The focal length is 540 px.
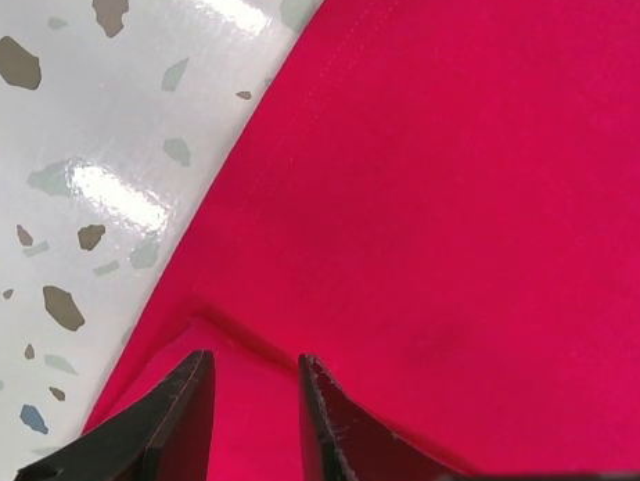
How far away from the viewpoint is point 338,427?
90 millimetres

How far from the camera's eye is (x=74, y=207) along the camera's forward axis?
199 millimetres

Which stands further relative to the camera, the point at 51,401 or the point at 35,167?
the point at 51,401

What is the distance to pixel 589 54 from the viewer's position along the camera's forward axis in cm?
19.8

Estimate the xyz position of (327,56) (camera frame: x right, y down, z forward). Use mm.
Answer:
(2, -64, 191)

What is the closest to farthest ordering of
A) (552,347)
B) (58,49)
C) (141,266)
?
1. (58,49)
2. (141,266)
3. (552,347)

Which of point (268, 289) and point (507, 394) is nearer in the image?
point (268, 289)

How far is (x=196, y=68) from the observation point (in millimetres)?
189

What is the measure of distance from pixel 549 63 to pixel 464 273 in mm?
81

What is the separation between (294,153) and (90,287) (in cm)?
9.6

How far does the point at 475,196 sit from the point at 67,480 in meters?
0.18

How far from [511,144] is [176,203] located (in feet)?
0.41

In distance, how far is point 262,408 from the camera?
22.6 centimetres

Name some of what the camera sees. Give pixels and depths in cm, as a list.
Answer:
- shirt (498, 186): 20.8 cm

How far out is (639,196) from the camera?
0.701 feet

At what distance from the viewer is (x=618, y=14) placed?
19.5 centimetres

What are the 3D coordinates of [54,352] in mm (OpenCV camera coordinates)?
(-110, 46, 214)

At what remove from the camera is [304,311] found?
21.7 centimetres
